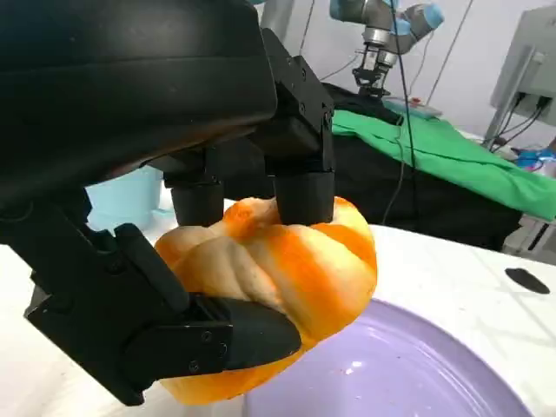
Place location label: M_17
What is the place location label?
M_17
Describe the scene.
A black robotic gripper holds a puffy orange and cream object that looks like a bread roll, above a white table with a round purple plate. Behind it are a light blue container, green and black cloths, and another robot arm with light blue joint covers. Cables hang in front of a pale wall.
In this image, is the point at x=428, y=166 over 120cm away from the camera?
no
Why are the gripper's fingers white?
They aren't white; they're black.
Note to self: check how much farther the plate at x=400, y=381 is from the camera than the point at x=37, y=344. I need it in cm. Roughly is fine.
4
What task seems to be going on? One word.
Grasping
